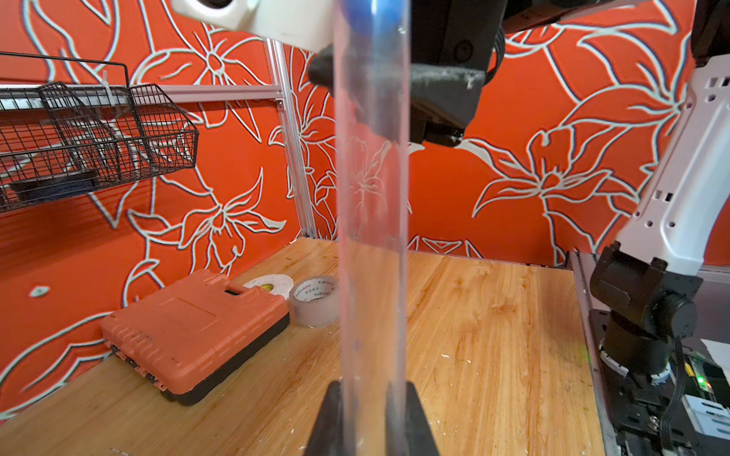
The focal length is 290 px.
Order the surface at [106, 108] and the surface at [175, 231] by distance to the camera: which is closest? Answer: the surface at [106, 108]
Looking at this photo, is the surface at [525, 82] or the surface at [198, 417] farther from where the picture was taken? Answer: the surface at [525, 82]
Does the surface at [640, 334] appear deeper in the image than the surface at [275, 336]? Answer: no
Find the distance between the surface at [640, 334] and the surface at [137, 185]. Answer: 805 mm
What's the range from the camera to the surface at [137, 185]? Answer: 573 mm
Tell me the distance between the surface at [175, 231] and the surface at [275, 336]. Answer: 322 mm
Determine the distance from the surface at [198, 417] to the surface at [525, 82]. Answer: 761 mm
